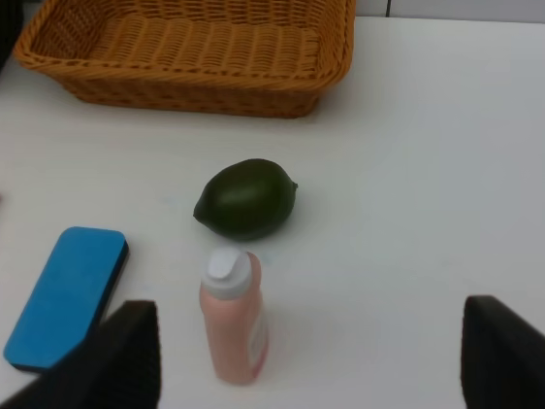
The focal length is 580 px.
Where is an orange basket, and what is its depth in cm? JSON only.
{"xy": [187, 93], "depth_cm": 50.5}
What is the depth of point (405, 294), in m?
0.420
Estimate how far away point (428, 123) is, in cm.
53.0
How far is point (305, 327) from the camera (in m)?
0.404
